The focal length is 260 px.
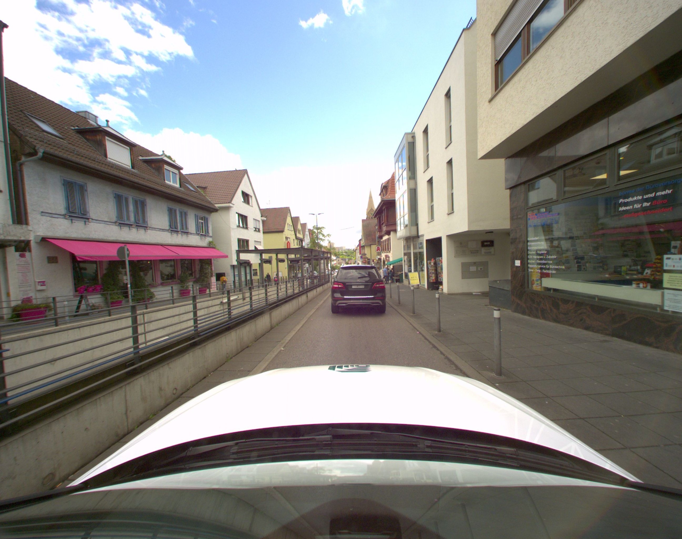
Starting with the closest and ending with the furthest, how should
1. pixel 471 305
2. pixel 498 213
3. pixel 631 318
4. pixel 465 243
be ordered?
pixel 631 318 → pixel 471 305 → pixel 498 213 → pixel 465 243

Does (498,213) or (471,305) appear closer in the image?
(471,305)

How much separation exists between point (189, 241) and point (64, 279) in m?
8.64

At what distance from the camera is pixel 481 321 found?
256 inches

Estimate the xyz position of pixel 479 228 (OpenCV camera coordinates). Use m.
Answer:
(5.33, -1.57, 10.21)

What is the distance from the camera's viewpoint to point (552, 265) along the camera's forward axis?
6413mm

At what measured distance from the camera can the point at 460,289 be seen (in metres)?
12.6

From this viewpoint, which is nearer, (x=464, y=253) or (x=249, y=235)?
(x=464, y=253)

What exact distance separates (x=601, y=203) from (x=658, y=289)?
9.93 feet

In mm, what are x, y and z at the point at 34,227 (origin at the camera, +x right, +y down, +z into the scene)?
(-12154, -1574, 9967)

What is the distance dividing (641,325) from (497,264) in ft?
29.1

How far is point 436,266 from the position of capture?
15739mm

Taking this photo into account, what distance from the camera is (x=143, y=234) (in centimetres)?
1515

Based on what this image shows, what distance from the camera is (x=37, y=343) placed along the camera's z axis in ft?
13.6

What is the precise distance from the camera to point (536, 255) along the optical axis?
6.83 meters

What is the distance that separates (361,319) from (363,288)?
1006 millimetres

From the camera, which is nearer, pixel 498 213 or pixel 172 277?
pixel 498 213

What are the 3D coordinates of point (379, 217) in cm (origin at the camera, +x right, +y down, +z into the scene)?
(473, -695, 3555)

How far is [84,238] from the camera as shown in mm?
11775

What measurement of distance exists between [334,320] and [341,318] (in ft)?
1.07

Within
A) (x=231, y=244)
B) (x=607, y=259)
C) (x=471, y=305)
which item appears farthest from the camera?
(x=231, y=244)

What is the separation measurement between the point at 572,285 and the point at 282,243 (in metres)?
43.2

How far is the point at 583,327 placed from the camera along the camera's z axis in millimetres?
5121
